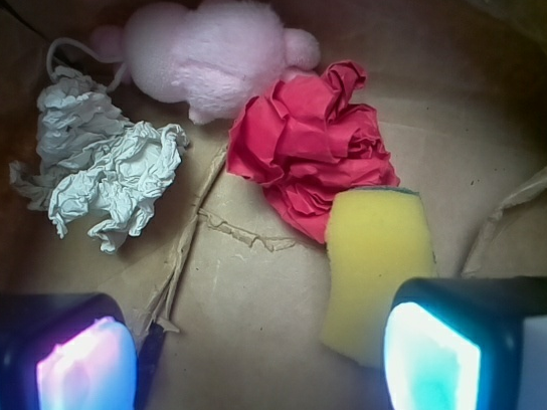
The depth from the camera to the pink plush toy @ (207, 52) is eleven centimetres.
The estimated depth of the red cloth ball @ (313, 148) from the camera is ten centimetres.
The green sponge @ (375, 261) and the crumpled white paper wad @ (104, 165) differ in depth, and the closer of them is the green sponge.
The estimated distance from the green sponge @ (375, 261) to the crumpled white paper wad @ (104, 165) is ten centimetres.
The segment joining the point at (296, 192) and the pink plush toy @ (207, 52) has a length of six centimetres.
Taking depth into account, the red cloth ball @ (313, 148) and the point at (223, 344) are nine centimetres apart.
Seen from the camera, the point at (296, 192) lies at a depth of twelve centimetres.
